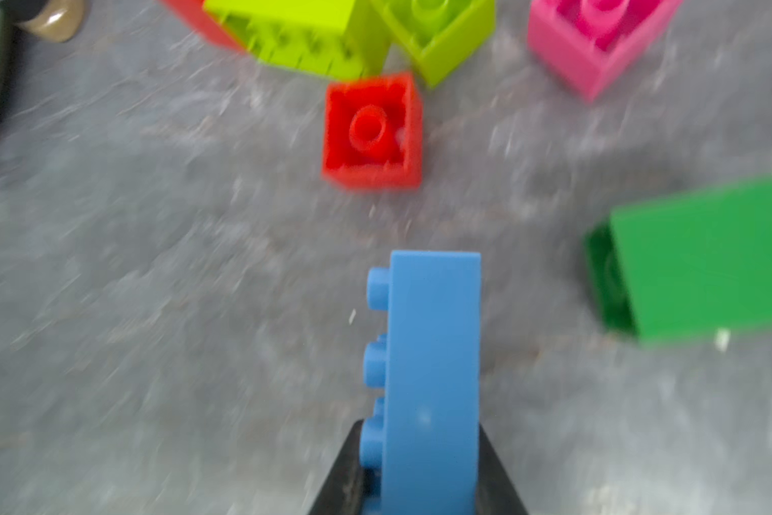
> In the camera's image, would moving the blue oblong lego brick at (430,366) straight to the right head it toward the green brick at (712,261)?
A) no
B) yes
B
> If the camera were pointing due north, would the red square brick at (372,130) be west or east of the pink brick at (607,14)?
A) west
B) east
A
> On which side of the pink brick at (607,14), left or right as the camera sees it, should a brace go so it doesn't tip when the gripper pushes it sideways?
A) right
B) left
A
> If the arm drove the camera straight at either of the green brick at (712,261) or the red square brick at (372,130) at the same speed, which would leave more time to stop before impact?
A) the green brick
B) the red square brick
B
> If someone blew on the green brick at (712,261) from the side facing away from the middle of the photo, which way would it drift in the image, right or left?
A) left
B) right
A
